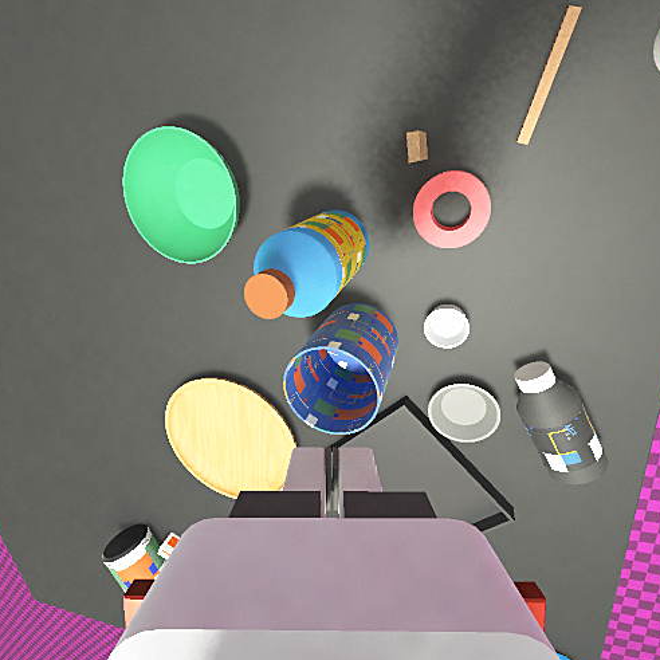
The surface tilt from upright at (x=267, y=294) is 90 deg.
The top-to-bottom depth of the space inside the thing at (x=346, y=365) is 10.5 cm.
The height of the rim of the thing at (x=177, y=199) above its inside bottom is 4.4 cm.
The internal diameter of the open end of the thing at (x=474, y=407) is 6.3 cm.
